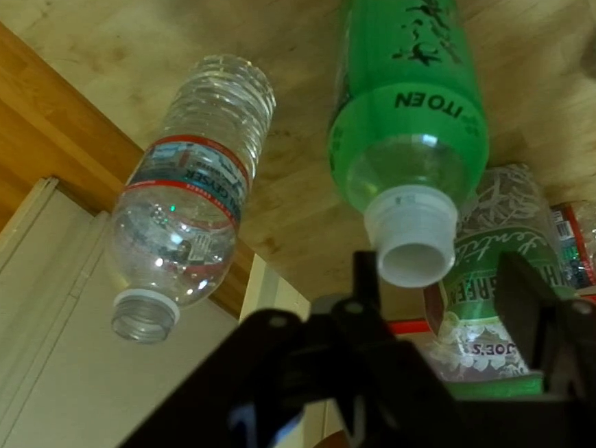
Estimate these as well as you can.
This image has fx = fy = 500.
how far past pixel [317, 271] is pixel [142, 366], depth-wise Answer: Close to 1.329 metres.
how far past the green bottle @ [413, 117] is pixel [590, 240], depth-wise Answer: Close to 0.198 metres.
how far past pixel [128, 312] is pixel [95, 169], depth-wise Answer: Close to 1.479 metres.
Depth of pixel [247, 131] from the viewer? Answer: About 0.303 metres from the camera.
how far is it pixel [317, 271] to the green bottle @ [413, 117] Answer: ~0.333 metres
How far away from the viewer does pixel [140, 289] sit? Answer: I'd say 0.228 metres.
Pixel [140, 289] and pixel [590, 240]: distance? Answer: Somewhere around 0.324 metres.
